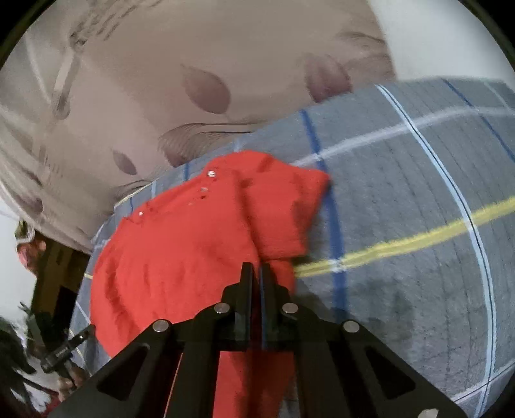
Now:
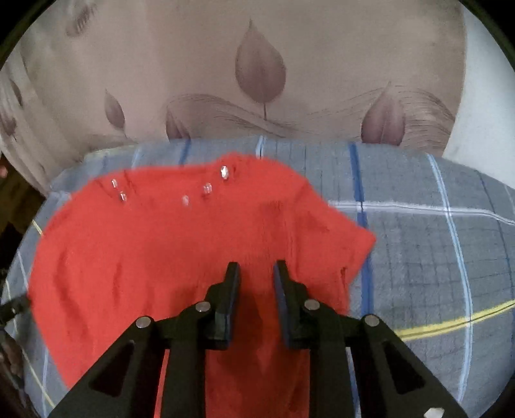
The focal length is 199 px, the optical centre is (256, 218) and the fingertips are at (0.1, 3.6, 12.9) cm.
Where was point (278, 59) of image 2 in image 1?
[213, 76]
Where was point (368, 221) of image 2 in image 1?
[326, 164]
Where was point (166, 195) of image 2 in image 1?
[178, 207]
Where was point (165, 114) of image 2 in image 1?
[163, 150]
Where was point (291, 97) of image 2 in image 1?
[241, 98]
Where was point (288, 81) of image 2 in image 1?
[231, 88]
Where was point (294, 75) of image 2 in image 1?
[231, 81]
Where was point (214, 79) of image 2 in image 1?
[182, 111]
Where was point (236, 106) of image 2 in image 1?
[207, 124]
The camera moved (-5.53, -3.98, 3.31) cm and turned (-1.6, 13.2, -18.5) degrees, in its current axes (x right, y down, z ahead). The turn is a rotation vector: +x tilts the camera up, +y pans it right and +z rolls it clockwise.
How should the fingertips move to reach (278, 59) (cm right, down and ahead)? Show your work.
Same point in image 1: (213, 76)
Lens distortion: too large to triangulate
Estimated depth ~ 14.2 cm
Right of the camera ~ 2.1 cm
Down from the camera ~ -15.1 cm
Offset = (right, down, depth) - fingertips = (2.1, -15.1, 14.2) - (0.1, 3.6, 12.9) = (2.0, -18.7, 1.3) cm
Is that point where the fingertips would close? no
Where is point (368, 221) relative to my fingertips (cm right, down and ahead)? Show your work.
Same point in image 1: (326, 164)
Lens distortion: too large to triangulate
Estimated depth ~ 14.6 cm
Right of the camera ~ 9.2 cm
Down from the camera ~ 0.2 cm
Offset = (right, down, depth) - fingertips = (9.2, 0.2, 14.6) - (0.1, 3.6, 12.9) = (9.1, -3.4, 1.7) cm
Is that point where the fingertips would close? no
